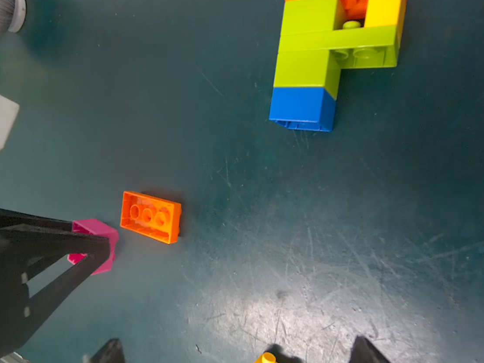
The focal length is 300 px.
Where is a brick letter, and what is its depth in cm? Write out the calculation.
Pixel: (335, 40)
Endpoints: (281, 34), (399, 50)
Span in pixels = sqrt((399 - 281)**2 + (50 - 34)**2) = 119 px
Physical span ~ 6.7 cm
Depth = focal length * physical span / span in pixels = 300 * 6.7 / 119 = 16.9 cm
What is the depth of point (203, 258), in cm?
24.8
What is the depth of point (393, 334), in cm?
17.6
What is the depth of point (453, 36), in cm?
16.5
